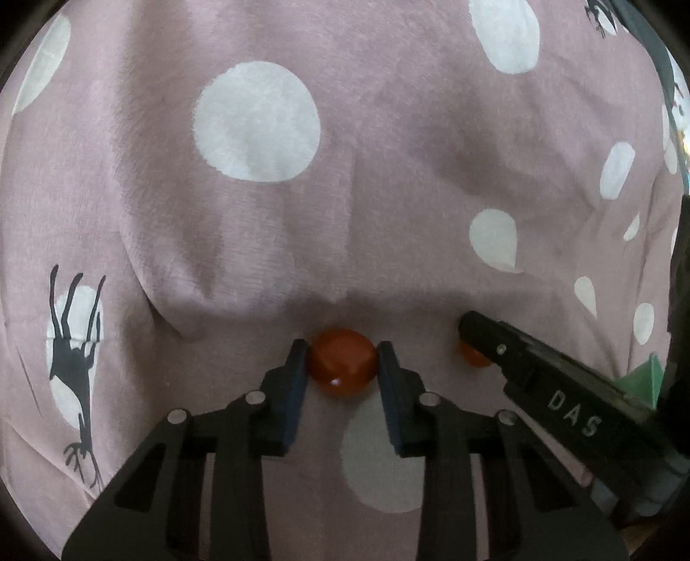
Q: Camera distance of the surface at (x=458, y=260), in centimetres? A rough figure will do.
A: 15
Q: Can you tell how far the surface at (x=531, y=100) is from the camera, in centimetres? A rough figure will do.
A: 11
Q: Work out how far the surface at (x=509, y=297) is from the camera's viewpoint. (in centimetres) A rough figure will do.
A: 15
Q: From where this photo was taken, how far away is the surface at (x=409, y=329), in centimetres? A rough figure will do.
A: 14
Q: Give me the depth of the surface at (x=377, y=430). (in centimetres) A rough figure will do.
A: 11
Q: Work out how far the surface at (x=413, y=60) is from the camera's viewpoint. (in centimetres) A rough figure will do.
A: 10
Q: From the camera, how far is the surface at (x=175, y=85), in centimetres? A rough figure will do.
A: 7
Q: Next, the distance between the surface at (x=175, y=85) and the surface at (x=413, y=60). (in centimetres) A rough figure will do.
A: 12
